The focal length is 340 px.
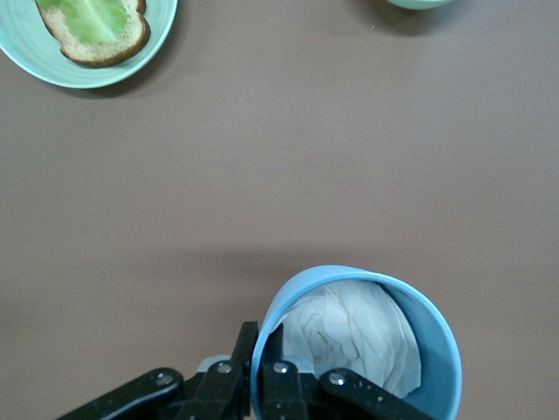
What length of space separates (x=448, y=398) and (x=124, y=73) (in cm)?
36.9

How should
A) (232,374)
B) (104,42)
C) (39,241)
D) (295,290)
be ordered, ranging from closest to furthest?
(232,374) < (295,290) < (104,42) < (39,241)

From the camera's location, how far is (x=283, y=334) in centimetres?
16.3

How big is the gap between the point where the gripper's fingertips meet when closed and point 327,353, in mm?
34

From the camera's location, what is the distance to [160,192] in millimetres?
371

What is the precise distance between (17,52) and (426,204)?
454 mm

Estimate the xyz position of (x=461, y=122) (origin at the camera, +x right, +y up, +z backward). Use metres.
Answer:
(0.190, 0.097, -0.355)

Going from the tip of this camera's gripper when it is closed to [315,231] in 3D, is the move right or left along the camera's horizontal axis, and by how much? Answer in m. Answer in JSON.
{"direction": "right", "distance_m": 0.047}

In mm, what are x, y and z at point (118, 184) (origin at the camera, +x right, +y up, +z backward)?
(-181, 33, -372)

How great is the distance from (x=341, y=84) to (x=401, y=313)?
0.867 feet

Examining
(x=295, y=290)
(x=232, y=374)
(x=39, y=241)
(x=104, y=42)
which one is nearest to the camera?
(x=232, y=374)

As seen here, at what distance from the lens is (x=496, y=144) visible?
0.357 m

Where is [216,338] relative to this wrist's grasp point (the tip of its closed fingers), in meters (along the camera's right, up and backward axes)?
(-0.065, -0.080, -0.223)

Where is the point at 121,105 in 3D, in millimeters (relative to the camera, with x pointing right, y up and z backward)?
(-173, 117, -363)

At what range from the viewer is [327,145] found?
0.362 metres

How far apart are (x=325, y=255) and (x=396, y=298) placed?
20.4 cm

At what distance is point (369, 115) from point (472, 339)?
0.277 metres

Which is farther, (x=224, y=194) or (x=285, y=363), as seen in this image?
(x=224, y=194)

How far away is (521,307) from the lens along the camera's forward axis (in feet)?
1.228

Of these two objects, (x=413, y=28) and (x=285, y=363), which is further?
(x=413, y=28)

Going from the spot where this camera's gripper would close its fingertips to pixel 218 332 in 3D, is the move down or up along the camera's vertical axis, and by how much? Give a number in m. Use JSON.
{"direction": "down", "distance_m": 0.073}

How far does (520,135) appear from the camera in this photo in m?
0.355

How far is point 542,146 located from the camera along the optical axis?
356 mm

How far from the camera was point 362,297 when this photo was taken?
170mm

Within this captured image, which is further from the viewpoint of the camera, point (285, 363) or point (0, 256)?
point (0, 256)

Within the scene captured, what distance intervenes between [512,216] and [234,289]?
0.315 m

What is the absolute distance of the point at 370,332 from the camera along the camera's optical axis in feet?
0.542
